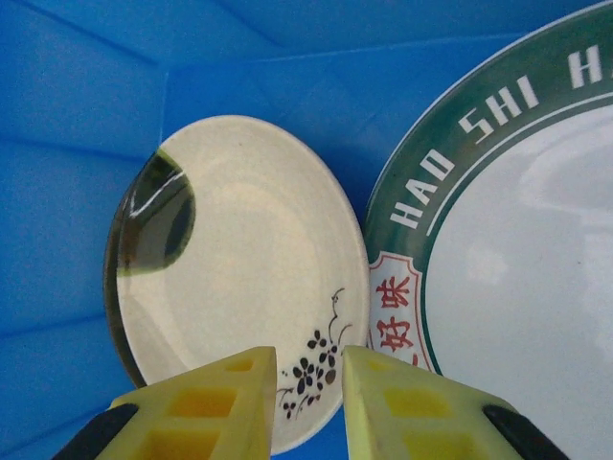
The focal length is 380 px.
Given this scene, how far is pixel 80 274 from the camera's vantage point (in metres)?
0.207

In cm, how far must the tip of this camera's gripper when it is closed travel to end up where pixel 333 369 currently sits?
5.9

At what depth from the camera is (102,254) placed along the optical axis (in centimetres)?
21.5

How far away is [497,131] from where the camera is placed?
129mm

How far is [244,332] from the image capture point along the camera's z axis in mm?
198

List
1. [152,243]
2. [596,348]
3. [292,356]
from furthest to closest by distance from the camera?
[152,243]
[292,356]
[596,348]

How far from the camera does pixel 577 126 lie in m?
0.120

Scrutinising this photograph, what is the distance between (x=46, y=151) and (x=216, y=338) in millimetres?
128

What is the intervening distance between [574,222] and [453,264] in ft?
0.132

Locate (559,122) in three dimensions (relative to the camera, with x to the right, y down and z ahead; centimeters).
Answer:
(8.3, -3.5, 12.2)

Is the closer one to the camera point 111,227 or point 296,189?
point 296,189

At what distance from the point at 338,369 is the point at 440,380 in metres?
0.079

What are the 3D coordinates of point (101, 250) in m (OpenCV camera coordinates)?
(-0.116, 0.012, 0.214)

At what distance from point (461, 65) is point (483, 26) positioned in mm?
16

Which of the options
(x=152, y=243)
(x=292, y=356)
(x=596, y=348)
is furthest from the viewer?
(x=152, y=243)

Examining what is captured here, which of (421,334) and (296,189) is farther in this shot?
(296,189)

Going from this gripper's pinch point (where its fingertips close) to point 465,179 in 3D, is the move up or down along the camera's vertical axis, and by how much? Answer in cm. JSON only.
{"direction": "up", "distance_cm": 5.2}

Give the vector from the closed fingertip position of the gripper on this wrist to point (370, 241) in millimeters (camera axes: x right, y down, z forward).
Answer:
(24, -29, 51)

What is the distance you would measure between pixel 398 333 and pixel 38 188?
0.598ft

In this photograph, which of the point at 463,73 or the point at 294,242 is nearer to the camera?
the point at 463,73

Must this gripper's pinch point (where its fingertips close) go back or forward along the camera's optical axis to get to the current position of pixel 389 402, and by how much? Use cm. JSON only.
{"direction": "back", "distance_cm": 2.5}

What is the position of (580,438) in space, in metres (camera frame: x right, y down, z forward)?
(0.089, 0.067, 0.120)

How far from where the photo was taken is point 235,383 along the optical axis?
2.80 inches

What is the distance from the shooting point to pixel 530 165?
0.127 meters

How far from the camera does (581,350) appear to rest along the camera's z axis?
0.395 feet

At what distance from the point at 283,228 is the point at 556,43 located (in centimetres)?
12.6

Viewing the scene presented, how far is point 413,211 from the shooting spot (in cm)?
14.2
